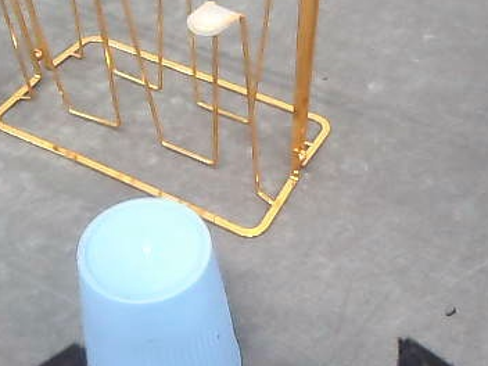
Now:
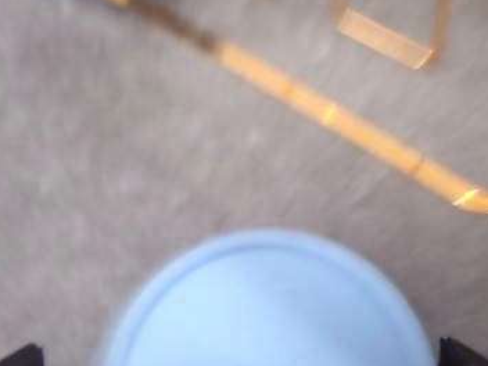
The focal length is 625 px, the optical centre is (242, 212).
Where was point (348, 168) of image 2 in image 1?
hidden
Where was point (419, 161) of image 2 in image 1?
[214, 213]
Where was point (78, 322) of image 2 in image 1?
[8, 323]
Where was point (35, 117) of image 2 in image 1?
out of view
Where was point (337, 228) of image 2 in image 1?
hidden
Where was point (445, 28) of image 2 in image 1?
[220, 145]
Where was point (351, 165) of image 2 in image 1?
hidden
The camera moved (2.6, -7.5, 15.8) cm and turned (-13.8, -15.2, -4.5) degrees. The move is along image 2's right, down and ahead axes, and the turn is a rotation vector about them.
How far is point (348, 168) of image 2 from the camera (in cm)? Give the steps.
Same point in image 1: hidden, so can't triangulate
Estimated depth ≈ 24.0 cm
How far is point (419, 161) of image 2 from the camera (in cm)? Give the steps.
Same point in image 1: (214, 213)
Lens distortion: small
With the camera's turn undone = (214, 213) rotated by (13.8, 15.2, 4.5) degrees = (391, 61)
Shift in y = 61 − 161 = -100 px
Pixels from centre = 61 − 212 = -151 px
Depth = (focal length × move down − pixels from centre × move ahead) ÷ shift = (625 × (-7.5) − (-151) × 15.8) ÷ (-100) = (-4687.5 − (-2385.8)) ÷ (-100) = -2301.7 ÷ (-100) = 23.0 cm
